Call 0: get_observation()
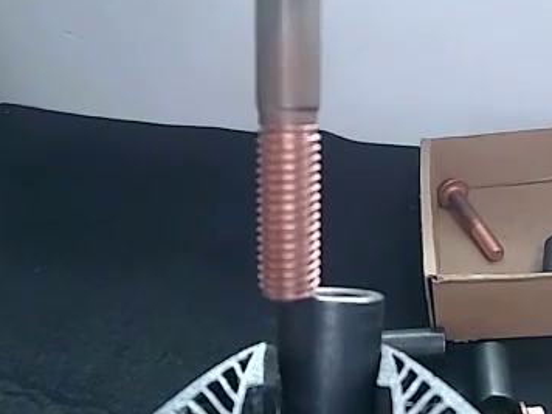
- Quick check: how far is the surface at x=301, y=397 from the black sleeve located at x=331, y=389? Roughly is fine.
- 6 mm
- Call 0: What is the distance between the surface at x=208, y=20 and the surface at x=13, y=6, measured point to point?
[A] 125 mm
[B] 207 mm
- B
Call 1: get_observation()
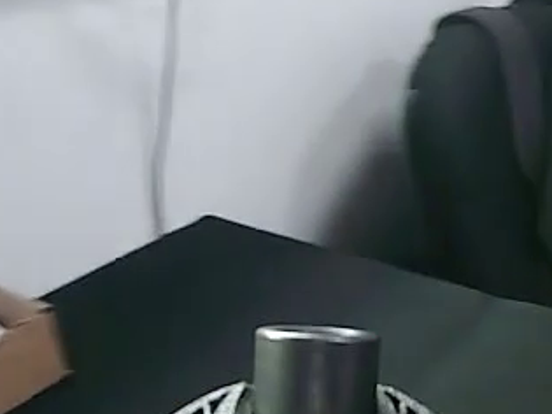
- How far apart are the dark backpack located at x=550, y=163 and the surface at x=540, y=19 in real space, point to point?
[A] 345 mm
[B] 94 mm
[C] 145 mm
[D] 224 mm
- C
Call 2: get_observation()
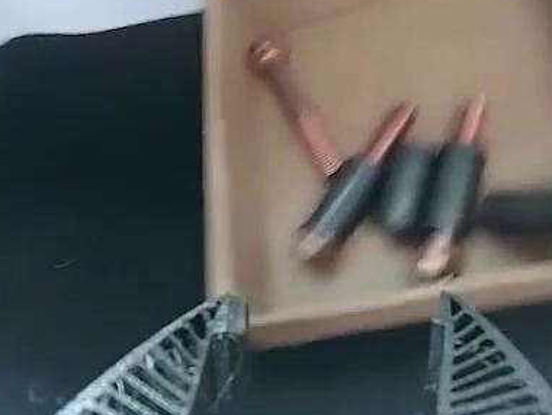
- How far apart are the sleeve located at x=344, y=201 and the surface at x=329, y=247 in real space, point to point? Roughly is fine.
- 20 mm
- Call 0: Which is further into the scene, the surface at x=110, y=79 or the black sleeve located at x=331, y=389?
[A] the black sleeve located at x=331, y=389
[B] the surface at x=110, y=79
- B
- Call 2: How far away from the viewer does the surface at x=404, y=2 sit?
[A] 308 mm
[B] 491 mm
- A
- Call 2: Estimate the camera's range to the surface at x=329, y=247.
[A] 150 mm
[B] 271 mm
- B
